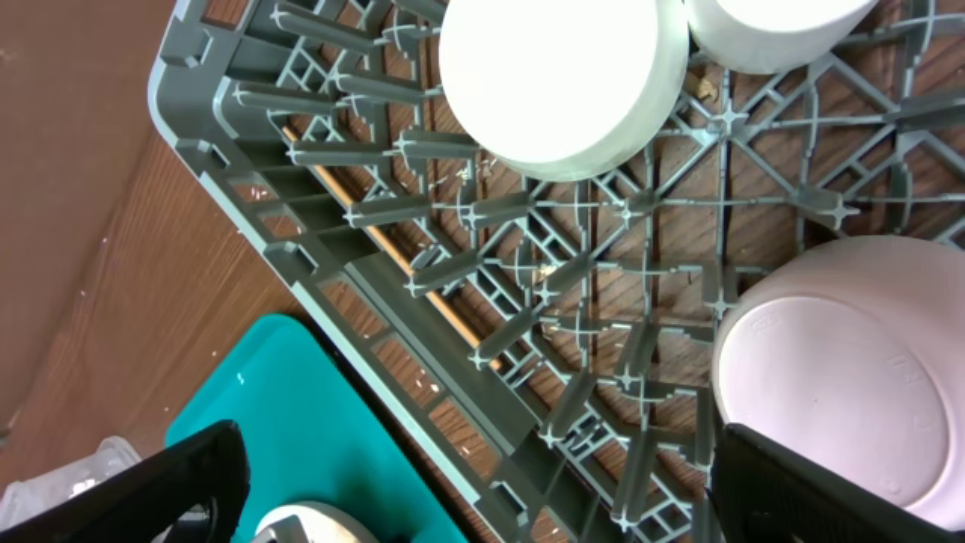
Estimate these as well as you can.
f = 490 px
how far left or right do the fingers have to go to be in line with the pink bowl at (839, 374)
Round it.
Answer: Just about 5 in right.
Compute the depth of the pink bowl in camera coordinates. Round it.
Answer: That's 7 in.
